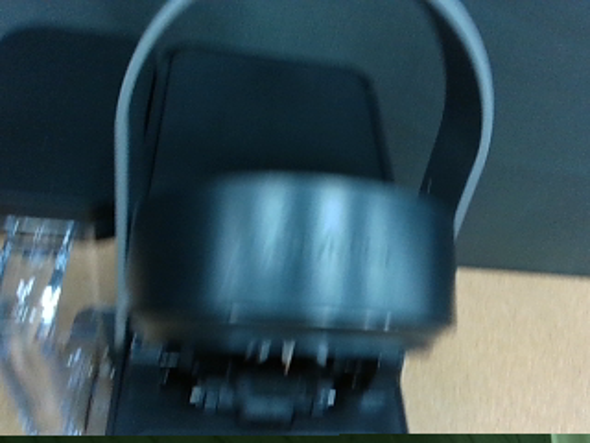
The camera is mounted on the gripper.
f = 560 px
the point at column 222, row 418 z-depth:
22.0cm
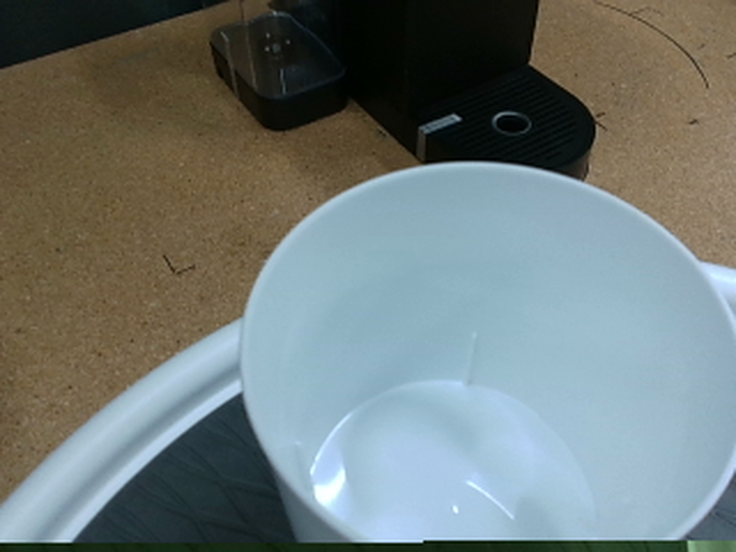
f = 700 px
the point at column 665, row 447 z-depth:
11.8cm
